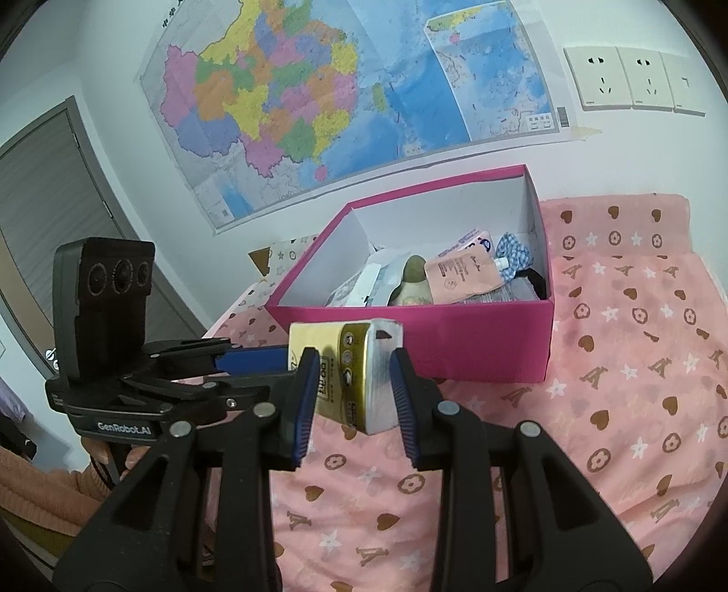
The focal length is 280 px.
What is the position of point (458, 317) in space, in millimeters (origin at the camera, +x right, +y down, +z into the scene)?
(75, 22, 188)

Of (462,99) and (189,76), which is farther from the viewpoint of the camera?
(189,76)

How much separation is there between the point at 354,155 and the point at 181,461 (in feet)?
1.532

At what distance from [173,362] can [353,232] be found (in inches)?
14.08

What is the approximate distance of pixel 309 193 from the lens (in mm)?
538

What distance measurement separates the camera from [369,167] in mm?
439

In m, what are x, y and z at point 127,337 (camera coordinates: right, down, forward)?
(-0.151, 0.034, 0.140)

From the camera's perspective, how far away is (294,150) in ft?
1.578

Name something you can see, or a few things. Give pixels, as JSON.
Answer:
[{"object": "pink bedspread", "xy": [637, 387]}]

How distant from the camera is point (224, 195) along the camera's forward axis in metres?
0.672

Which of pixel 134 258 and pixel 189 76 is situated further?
pixel 189 76

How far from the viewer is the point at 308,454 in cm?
24.8

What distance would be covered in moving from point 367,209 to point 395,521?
42.5cm

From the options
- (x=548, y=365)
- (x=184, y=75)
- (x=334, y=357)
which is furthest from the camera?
(x=184, y=75)

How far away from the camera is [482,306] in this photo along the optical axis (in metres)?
0.171

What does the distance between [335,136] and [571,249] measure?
16.08 inches

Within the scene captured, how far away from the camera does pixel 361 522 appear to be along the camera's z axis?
169 millimetres

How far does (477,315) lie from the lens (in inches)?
7.05
